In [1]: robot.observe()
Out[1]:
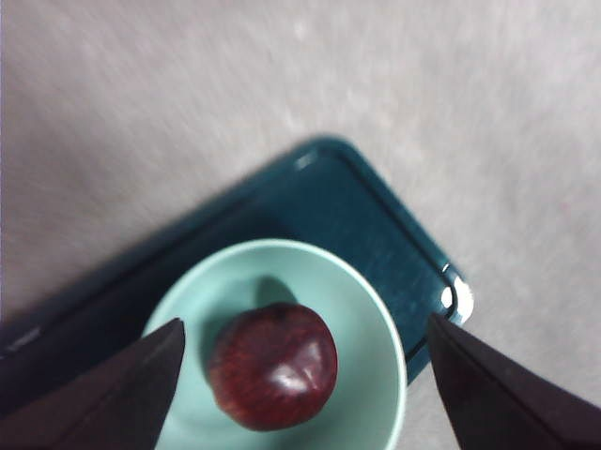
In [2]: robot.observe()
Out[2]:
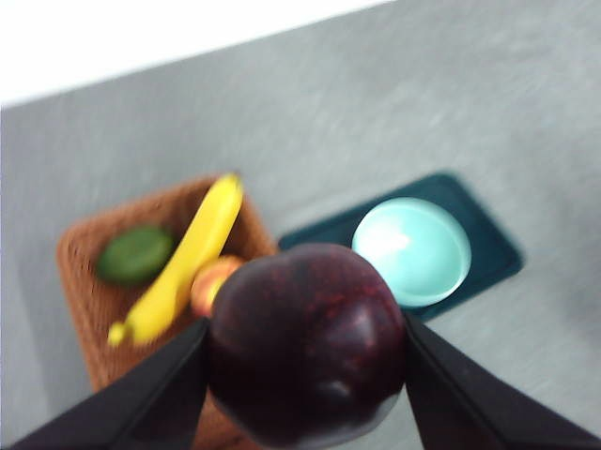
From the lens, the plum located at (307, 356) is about 4 inches away.
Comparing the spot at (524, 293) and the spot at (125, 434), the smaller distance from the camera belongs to the spot at (125, 434).
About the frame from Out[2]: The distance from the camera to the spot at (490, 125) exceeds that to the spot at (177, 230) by 6 inches.
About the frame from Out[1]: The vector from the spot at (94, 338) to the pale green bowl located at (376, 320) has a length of 6 inches.
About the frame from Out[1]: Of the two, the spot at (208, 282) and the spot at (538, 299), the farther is the spot at (538, 299).
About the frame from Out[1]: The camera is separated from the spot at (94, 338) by 9 inches.
